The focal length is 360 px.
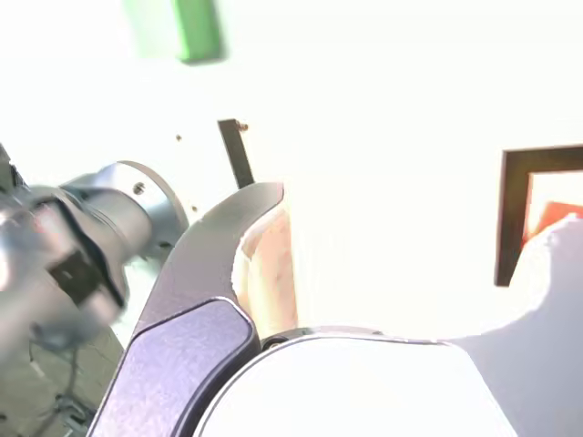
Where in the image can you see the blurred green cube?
[174, 27]

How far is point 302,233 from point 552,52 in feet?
0.643

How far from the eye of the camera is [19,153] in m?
0.378

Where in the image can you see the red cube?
(556,219)

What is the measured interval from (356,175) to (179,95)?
14.8 cm

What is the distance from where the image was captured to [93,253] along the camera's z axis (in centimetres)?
27.7

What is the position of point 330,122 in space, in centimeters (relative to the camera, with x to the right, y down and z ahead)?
(2.8, -6.6, 24.1)

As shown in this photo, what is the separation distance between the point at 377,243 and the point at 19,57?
34.7 centimetres

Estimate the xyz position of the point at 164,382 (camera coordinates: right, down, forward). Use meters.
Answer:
(-0.022, 0.029, 0.063)

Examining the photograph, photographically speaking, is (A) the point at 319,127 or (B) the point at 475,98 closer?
(B) the point at 475,98

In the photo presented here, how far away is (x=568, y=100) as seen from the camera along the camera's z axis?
0.189 meters

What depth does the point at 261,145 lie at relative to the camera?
26.9 cm

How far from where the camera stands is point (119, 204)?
31.0 centimetres

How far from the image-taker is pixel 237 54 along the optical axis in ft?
0.788

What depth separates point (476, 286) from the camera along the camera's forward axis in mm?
265

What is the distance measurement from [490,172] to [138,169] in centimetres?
27.8

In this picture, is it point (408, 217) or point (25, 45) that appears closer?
point (408, 217)

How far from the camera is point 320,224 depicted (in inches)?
11.29

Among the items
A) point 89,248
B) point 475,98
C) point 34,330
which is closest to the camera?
point 475,98
